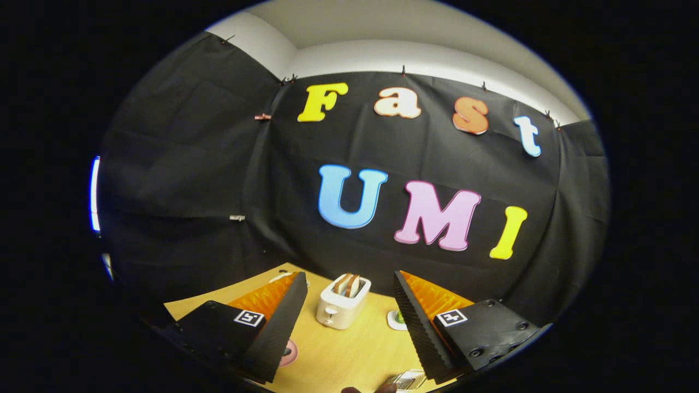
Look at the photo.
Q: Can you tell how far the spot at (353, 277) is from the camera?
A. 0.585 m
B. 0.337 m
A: A.
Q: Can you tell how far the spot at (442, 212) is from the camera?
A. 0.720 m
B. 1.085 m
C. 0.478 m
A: A.
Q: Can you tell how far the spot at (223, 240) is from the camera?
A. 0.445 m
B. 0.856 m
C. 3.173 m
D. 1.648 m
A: B.
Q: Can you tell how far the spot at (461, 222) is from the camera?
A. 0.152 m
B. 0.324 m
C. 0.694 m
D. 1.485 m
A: C.
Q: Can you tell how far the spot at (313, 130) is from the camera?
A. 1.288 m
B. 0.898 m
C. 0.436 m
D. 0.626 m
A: B.
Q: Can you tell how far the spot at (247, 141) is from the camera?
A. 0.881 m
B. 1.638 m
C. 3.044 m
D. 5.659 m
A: A.
